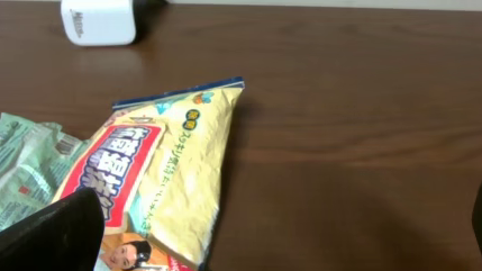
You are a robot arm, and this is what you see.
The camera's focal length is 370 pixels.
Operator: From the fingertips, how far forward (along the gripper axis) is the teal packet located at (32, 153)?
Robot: 0.148 m
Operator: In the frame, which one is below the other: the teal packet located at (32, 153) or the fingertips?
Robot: the fingertips
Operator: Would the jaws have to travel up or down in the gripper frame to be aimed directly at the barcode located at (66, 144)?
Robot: down
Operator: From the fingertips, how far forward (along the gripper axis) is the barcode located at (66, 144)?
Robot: 0.175 m
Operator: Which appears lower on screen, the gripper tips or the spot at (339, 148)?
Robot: the gripper tips
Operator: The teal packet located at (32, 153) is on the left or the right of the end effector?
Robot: left
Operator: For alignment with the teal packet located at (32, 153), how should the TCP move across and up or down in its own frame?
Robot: left: 0.184 m, then down: 0.082 m
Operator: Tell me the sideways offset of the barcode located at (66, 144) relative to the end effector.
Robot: left: 0.176 m
